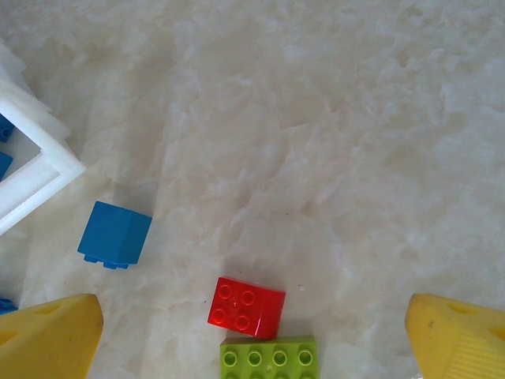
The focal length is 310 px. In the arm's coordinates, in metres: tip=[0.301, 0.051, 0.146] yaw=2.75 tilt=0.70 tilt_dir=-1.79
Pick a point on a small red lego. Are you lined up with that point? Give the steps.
Small red lego: at (246, 308)
Where the gripper would land if lowered vertically: (280, 285)
Error right in the image ≈ -0.022 m
Error up in the image ≈ -0.013 m
Image right, in the arm's axes = (cos(yaw), sin(yaw)) = (cos(2.75), sin(2.75)) = (-0.924, 0.382)
Image up, in the arm's axes = (-sin(yaw), cos(yaw)) = (-0.382, -0.924)
Move = error right × image right + error up × image up = -0.022 × (-0.924, 0.382) + (-0.013) × (-0.382, -0.924) = (0.025, 0.004) m
Goal = tip + move = (0.301, 0.051) + (0.025, 0.004) = (0.326, 0.055) m
Distance to move = √(0.025² + 0.004²) = 0.025 m
Lined up (within 0.02 m)? 0.025 ≥ 0.02, so no
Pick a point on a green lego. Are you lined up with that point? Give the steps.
Green lego: at (281, 358)
Where the gripper would land if lowered vertically: (280, 285)
Error right in the image ≈ 0.001 m
Error up in the image ≈ -0.044 m
Image right, in the arm's axes = (cos(yaw), sin(yaw)) = (cos(2.75), sin(2.75)) = (-0.924, 0.382)
Image up, in the arm's axes = (-sin(yaw), cos(yaw)) = (-0.382, -0.924)
Move = error right × image right + error up × image up = 0.001 × (-0.924, 0.382) + (-0.044) × (-0.382, -0.924) = (0.016, 0.041) m
Goal = tip + move = (0.301, 0.051) + (0.016, 0.041) = (0.317, 0.092) m
Distance to move = √(0.016² + 0.041²) = 0.044 m
Lined up (within 0.02 m)? 0.044 ≥ 0.02, so no
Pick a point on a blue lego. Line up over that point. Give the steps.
Blue lego: at (4, 308)
Where the gripper would land if lowered vertically: (280, 285)
Error right in the image ≈ -0.212 m
Error up in the image ≈ -0.016 m
Image right, in the arm's axes = (cos(yaw), sin(yaw)) = (cos(2.75), sin(2.75)) = (-0.924, 0.382)
Image up, in the arm's axes = (-sin(yaw), cos(yaw)) = (-0.382, -0.924)
Move = error right × image right + error up × image up = -0.212 × (-0.924, 0.382) + (-0.016) × (-0.382, -0.924) = (0.202, -0.066) m
Goal = tip + move = (0.301, 0.051) + (0.202, -0.066) = (0.503, -0.015) m
Distance to move = √(0.202² + (-0.066)²) = 0.213 m
Lined up already (within 0.02 m)? 0.213 ≥ 0.02, so no
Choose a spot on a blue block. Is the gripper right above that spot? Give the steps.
Blue block: at (114, 236)
Where the gripper would land if lowered vertically: (280, 285)
Error right in the image ≈ -0.113 m
Error up in the image ≈ 0.036 m
Image right, in the arm's axes = (cos(yaw), sin(yaw)) = (cos(2.75), sin(2.75)) = (-0.924, 0.382)
Image up, in the arm's axes = (-sin(yaw), cos(yaw)) = (-0.382, -0.924)
Move = error right × image right + error up × image up = -0.113 × (-0.924, 0.382) + 0.036 × (-0.382, -0.924) = (0.091, -0.076) m
Goal = tip + move = (0.301, 0.051) + (0.091, -0.076) = (0.392, -0.025) m
Distance to move = √(0.091² + (-0.076)²) = 0.119 m
Lined up (within 0.02 m)? 0.119 ≥ 0.02, so no
